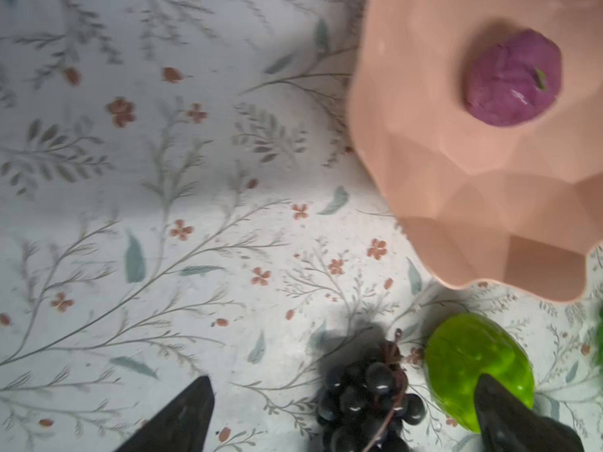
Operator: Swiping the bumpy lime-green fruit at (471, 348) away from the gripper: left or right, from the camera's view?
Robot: Right.
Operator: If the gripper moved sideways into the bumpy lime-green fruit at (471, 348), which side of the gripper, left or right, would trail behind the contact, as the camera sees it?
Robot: Left.
